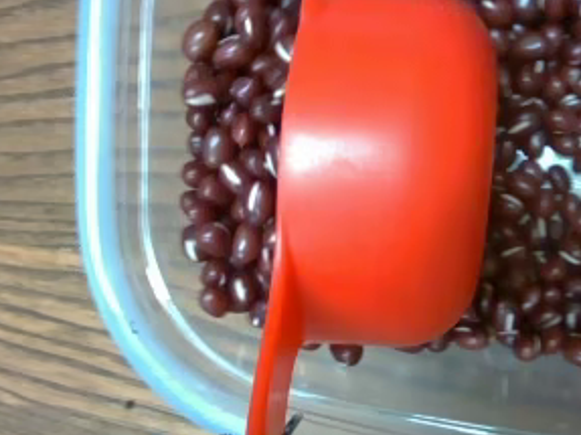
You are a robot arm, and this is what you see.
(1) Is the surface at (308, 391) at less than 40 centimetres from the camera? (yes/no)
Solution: Yes.
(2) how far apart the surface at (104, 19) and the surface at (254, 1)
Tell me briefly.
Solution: roughly 3.0 centimetres
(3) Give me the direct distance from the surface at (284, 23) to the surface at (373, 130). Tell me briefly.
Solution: Estimated: 4.7 centimetres.
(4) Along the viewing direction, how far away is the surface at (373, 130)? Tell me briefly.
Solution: Looks like 9.3 centimetres.
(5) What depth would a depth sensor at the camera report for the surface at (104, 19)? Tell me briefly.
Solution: 11.5 centimetres.
